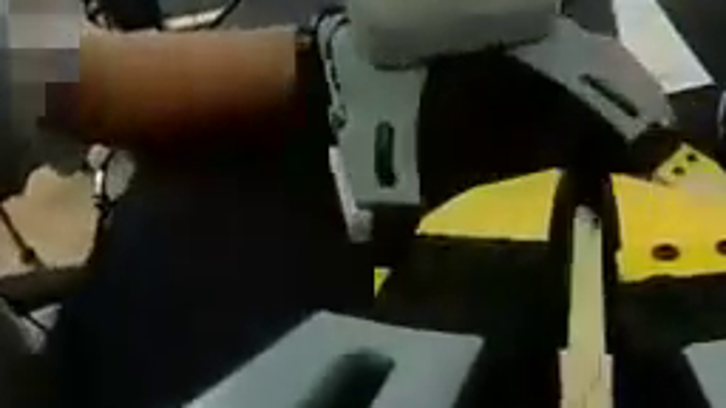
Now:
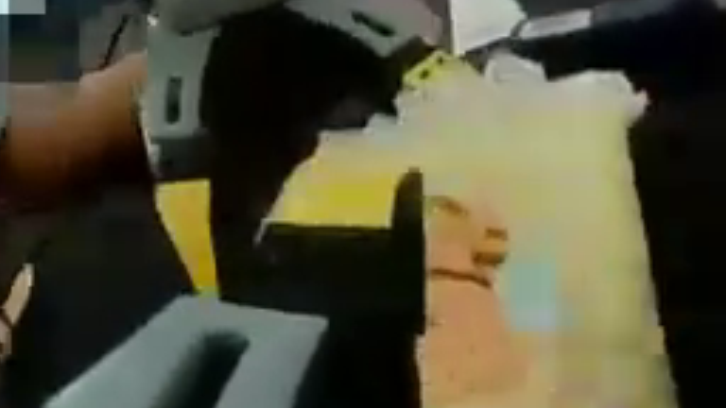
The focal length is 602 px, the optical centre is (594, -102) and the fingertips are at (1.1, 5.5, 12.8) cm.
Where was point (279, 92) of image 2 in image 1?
[478, 140]
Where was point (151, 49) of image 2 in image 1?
[339, 64]
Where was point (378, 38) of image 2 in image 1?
[619, 113]
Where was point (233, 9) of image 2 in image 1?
[450, 48]
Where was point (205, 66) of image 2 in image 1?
[418, 110]
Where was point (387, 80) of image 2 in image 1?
[623, 160]
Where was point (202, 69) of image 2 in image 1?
[416, 114]
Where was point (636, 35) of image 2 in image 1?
out of view
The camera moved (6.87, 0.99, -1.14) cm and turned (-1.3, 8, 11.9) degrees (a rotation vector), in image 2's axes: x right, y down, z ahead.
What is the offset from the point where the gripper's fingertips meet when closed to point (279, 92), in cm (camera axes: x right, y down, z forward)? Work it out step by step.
Match in image 1: (478, 140)
Lens distortion: too large to triangulate
Estimated depth ≈ 21.7 cm
Right of the camera ≈ -13.1 cm
Down from the camera ≈ 8.1 cm
Offset = (right, down, depth) - fingertips = (-13.1, 8.1, 21.7) - (1.1, 5.5, 12.8) = (-14.2, 2.6, 8.9) cm
Is that point where the fingertips would close? no
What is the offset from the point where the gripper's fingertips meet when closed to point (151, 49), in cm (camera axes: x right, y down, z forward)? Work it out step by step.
Match in image 1: (339, 64)
Lens distortion: too large to triangulate
Estimated depth ≈ 18.4 cm
Right of the camera ≈ -17.4 cm
Down from the camera ≈ 6.0 cm
Offset = (right, down, depth) - fingertips = (-17.4, 6.0, 18.4) - (1.1, 5.5, 12.8) = (-18.5, 0.5, 5.6) cm
Is that point where the fingertips would close? no
